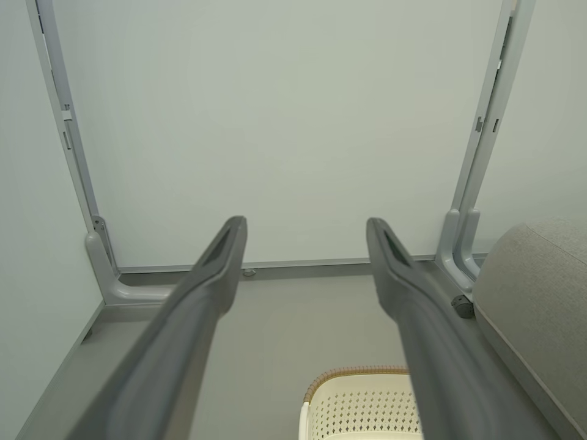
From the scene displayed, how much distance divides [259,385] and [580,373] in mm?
548

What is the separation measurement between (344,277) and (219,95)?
0.618 meters

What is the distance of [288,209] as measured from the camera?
31.26 inches

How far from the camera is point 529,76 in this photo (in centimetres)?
70.5

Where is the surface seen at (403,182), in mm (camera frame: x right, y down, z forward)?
(294, -100, 796)

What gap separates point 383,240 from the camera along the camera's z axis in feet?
0.316

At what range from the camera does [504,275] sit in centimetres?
59.3

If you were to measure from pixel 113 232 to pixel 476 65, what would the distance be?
978 millimetres

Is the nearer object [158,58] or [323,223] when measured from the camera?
[158,58]

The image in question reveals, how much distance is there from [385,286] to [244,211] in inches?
27.78

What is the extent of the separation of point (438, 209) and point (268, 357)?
60.2cm

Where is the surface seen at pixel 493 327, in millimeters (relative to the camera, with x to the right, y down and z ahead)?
(420, 228, 622)

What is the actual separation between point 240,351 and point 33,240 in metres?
0.453

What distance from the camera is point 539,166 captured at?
82.1 centimetres

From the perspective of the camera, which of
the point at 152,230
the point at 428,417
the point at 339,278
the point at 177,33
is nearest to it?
the point at 428,417

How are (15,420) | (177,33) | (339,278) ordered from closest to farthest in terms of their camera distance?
(15,420) → (177,33) → (339,278)

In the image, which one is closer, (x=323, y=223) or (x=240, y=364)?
(x=240, y=364)

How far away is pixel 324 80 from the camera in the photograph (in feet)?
2.171

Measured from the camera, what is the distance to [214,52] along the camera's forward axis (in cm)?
61.0

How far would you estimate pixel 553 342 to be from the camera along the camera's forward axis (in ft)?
1.572

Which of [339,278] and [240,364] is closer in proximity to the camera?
[240,364]

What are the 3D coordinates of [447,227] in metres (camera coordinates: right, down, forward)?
(0.449, 0.023, 0.867)

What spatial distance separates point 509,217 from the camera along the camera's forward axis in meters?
0.889
